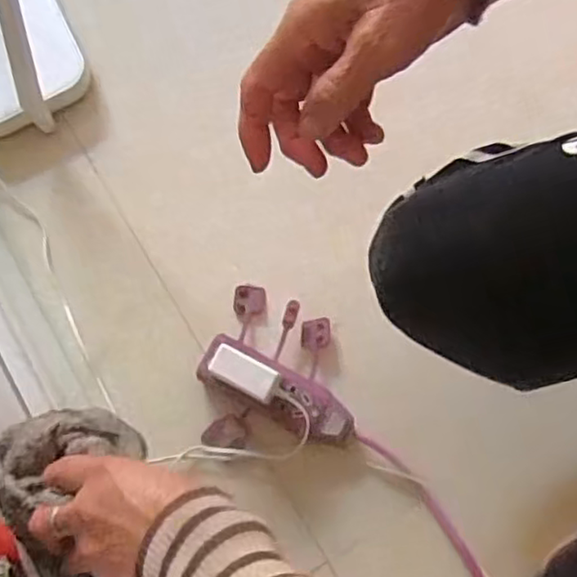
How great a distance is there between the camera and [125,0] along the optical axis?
2.170ft

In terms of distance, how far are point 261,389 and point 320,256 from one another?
0.155 meters

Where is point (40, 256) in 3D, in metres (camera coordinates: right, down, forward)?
(-0.240, -0.031, 0.627)

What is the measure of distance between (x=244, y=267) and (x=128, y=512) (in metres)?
0.297

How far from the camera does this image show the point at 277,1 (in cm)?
70.5

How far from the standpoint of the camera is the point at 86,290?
0.608 meters

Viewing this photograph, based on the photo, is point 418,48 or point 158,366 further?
point 158,366

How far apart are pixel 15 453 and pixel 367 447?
0.934 ft

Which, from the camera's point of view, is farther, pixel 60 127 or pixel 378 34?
pixel 60 127

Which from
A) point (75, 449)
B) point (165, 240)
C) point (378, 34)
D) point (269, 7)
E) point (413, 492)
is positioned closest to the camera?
point (378, 34)

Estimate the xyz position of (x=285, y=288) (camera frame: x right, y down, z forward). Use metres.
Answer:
(-0.003, 0.000, 0.609)

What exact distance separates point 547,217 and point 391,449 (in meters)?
0.263

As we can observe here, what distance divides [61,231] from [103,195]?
53 millimetres

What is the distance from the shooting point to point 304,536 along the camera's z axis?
0.571m

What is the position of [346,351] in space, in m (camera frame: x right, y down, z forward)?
(0.051, 0.057, 0.594)

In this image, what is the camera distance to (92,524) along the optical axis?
363 mm

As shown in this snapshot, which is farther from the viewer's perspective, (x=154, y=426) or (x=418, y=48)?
(x=154, y=426)

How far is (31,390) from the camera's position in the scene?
0.507 meters

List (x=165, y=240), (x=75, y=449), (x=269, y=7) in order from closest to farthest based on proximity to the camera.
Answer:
(x=75, y=449) < (x=165, y=240) < (x=269, y=7)

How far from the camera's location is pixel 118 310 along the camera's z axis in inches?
23.92

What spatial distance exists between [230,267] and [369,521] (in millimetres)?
260

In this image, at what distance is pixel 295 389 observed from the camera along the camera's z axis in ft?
1.841

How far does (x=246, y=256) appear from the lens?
62.1 centimetres
